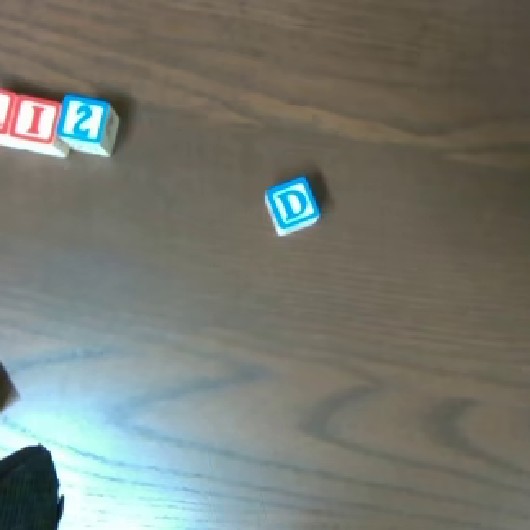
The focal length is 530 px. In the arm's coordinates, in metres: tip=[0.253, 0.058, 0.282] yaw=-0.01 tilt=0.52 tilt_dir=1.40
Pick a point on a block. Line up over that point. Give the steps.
Block: at (89, 125)
Going straight down, the gripper lands at: (273, 373)
Offset right in the image ≈ -0.126 m
Offset up in the image ≈ 0.166 m
Image right, in the arm's axes = (cos(yaw), sin(yaw)) = (cos(-0.01), sin(-0.01)) = (1.000, -0.010)
Image up, in the arm's axes = (-sin(yaw), cos(yaw)) = (0.010, 1.000)
Move = offset right * image right + offset up * image up = -0.126 * (1.000, -0.010) + 0.166 * (0.010, 1.000) = (-0.124, 0.167) m
Target = tip + move = (0.253, 0.058) + (-0.124, 0.167) = (0.129, 0.225) m
Distance to move = sqrt((-0.124)^2 + 0.167^2) = 0.208 m
Lined up before moving (within 0.02 m)? 0.208 >= 0.02, so no
